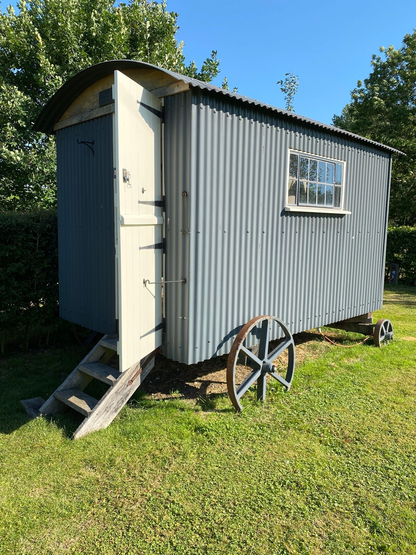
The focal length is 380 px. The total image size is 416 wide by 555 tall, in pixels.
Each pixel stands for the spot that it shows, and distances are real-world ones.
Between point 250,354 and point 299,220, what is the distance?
2.12 m

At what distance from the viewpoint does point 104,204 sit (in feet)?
16.1

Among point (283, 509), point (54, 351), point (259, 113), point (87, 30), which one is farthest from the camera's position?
point (87, 30)

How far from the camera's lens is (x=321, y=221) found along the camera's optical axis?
5820 millimetres

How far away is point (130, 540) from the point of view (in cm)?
260

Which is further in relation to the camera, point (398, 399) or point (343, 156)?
point (343, 156)

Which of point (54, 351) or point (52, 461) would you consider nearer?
point (52, 461)

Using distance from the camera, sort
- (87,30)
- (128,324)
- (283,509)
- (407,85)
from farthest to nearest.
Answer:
(407,85), (87,30), (128,324), (283,509)

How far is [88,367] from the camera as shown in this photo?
4.38 metres

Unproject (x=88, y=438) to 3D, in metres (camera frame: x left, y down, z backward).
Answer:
(1.16, 1.57, -3.70)

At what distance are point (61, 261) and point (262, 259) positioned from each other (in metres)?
3.15

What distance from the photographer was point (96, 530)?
2.68 m

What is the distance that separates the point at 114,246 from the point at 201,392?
216cm

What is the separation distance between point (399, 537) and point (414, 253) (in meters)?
13.4

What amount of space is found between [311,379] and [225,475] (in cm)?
246

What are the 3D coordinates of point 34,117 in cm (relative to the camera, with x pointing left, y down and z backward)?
(462, -426, -1016)

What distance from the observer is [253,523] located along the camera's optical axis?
277cm

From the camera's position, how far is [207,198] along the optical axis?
4012 mm

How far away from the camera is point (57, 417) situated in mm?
4133

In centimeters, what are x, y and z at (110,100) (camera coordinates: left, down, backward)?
(118, -214, -459)

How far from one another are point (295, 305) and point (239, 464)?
2.62 meters

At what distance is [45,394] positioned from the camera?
4.83 m

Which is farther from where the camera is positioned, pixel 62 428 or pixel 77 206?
pixel 77 206
